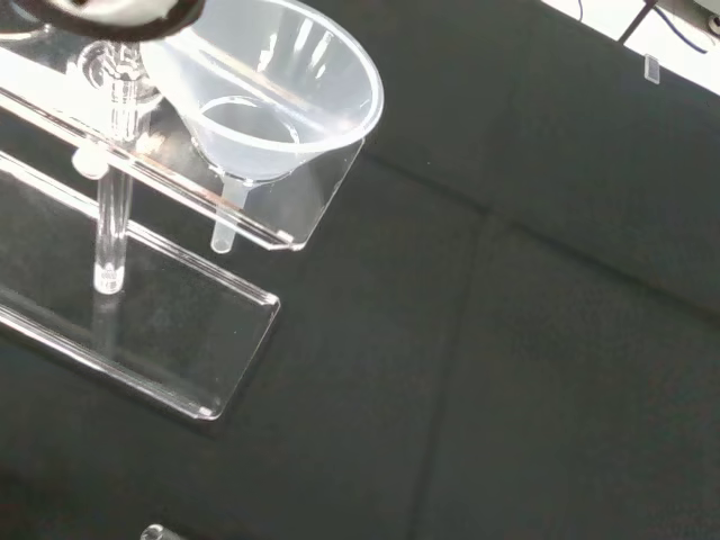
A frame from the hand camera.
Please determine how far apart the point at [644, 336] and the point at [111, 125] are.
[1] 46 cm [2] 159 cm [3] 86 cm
1
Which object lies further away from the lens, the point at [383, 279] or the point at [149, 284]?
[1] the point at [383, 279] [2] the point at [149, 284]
1
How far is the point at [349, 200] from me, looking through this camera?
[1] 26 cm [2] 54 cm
2
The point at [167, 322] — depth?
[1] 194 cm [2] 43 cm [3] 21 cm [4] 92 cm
2
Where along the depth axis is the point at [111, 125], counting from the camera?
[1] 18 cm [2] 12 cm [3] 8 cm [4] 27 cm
4
